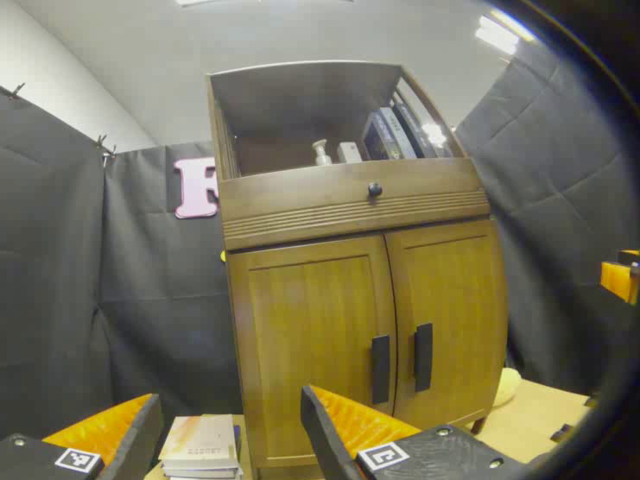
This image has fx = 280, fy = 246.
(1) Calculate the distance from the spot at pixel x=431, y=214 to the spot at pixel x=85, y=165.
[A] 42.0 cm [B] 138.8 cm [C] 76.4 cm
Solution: B
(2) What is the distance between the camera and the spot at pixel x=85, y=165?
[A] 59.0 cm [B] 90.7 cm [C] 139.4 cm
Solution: B
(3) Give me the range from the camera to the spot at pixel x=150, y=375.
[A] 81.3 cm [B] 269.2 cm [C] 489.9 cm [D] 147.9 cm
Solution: A
